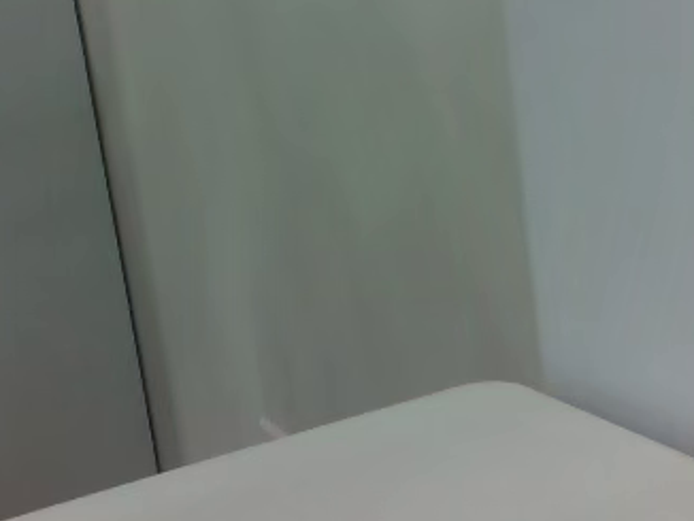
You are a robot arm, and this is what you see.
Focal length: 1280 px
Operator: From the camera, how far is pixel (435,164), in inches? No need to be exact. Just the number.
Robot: 42
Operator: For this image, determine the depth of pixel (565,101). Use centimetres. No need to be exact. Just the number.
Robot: 69
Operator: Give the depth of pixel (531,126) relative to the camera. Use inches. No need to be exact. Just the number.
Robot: 28
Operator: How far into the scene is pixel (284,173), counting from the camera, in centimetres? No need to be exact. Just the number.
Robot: 136
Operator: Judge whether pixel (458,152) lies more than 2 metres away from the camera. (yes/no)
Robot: No
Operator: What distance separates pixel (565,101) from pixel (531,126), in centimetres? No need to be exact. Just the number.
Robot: 4
